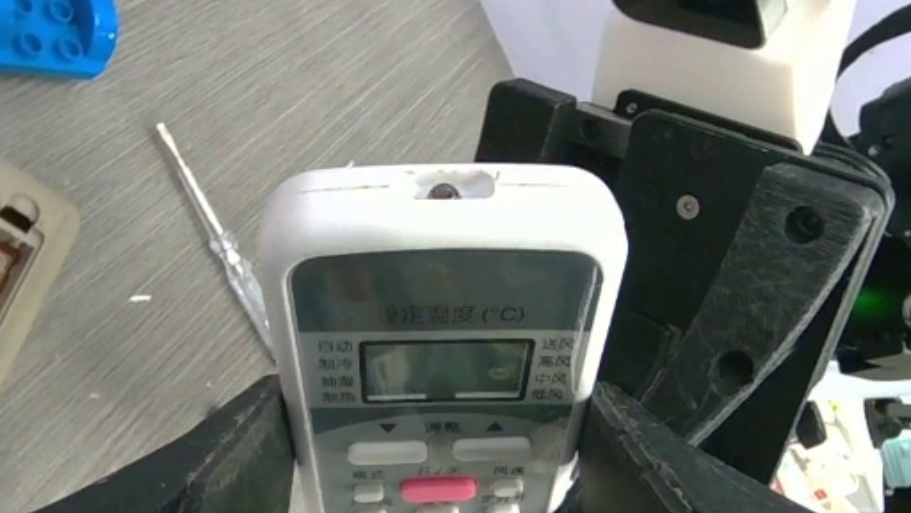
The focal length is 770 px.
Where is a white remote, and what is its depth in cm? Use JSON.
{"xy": [442, 268], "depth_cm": 10.8}
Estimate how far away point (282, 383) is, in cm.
12.5
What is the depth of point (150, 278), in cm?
34.5
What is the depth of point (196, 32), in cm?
39.6
